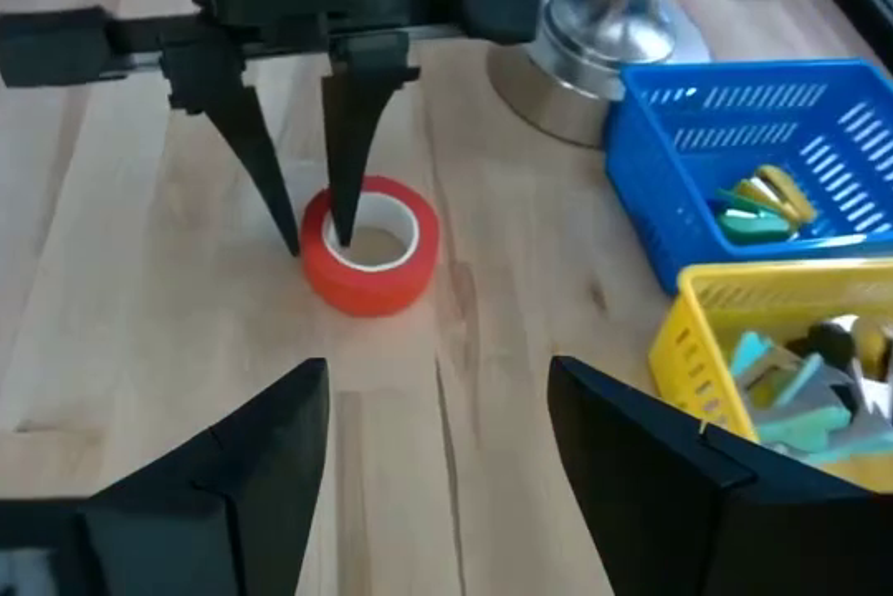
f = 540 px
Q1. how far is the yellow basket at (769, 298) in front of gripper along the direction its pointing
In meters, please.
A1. 0.113 meters

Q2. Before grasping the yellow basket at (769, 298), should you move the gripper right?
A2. yes

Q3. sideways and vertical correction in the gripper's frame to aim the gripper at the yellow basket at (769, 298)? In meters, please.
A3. right by 0.143 meters / down by 0.023 meters

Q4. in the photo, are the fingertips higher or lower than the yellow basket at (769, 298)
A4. lower

